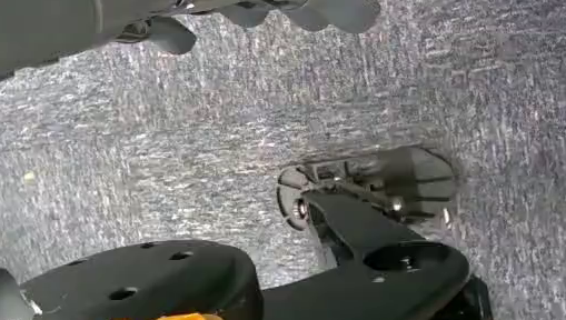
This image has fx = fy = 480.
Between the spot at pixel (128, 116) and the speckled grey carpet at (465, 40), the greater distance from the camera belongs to the spot at pixel (128, 116).
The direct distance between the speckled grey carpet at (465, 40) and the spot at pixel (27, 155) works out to 734 millimeters.
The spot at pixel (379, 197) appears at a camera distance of 563 millimeters.
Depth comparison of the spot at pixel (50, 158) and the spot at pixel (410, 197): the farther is the spot at pixel (50, 158).
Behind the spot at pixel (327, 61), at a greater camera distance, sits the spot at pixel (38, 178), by 243 millimeters.
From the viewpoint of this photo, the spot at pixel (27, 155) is 827 millimeters away.
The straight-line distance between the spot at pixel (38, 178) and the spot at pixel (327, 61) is 572 millimeters.
